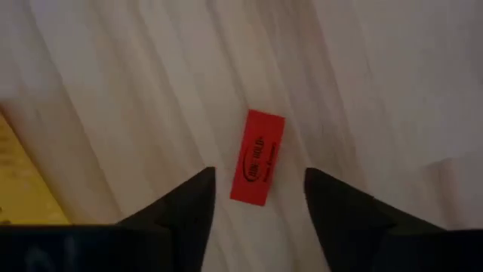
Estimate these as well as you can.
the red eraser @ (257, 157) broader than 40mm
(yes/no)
no
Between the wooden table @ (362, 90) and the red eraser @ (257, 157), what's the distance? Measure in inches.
2.7
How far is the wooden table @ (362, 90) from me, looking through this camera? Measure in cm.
13.3
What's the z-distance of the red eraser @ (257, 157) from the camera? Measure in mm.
130
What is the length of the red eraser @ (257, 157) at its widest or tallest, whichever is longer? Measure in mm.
49
